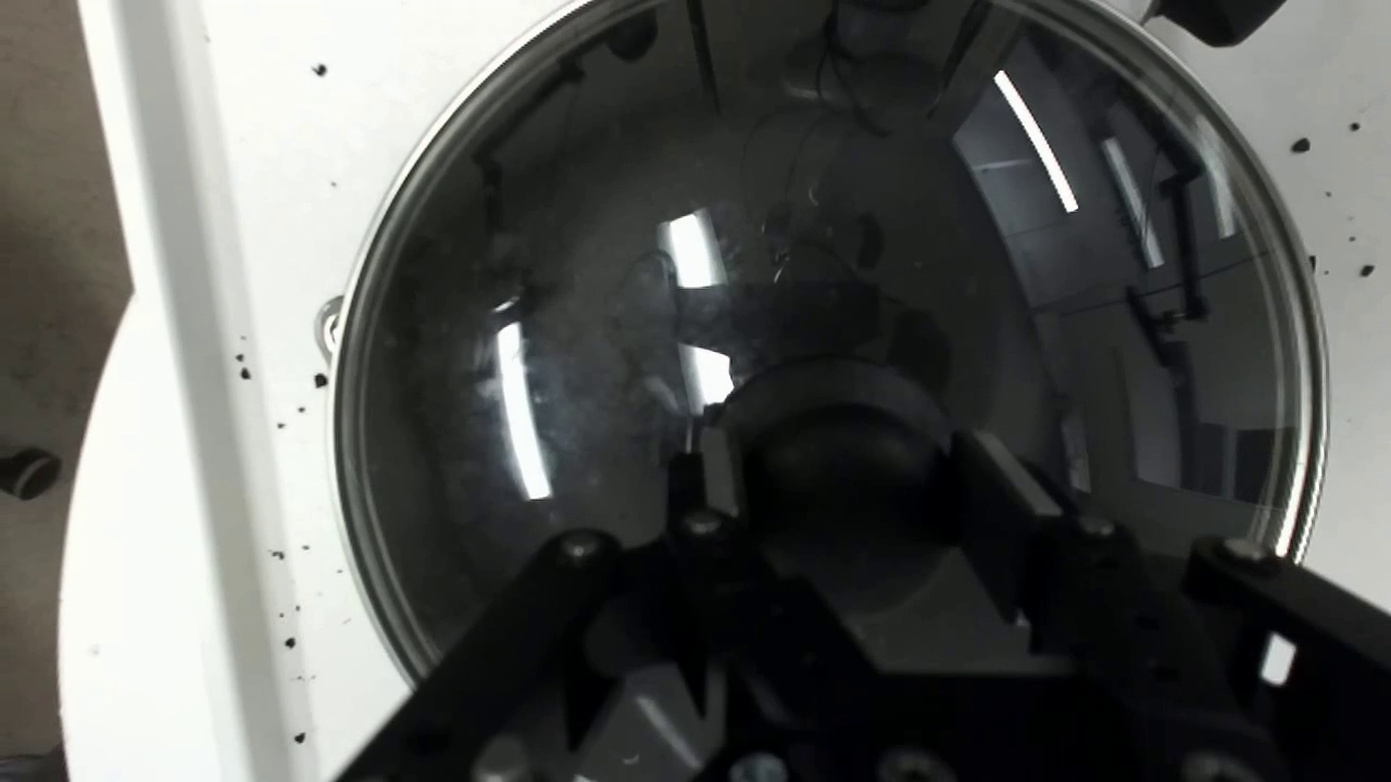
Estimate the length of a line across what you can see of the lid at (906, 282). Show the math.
Real size ~ 23.9 cm
Opposite edges: (337, 362), (1290, 229)
Size in pixels = sqrt((1290 - 337)**2 + (362 - 229)**2) = 962 px
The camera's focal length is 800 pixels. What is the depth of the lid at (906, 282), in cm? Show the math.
Distance from the camera = focal length * real size / size in pixels = 800 * 23.9 / 962 = 19.9 cm
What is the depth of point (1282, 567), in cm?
11.5
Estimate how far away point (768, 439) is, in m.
0.153
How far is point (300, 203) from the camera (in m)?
0.316
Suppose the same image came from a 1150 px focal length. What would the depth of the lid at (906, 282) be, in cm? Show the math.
Distance from the camera = focal length * real size / size in pixels = 1150 * 23.9 / 962 = 28.6 cm
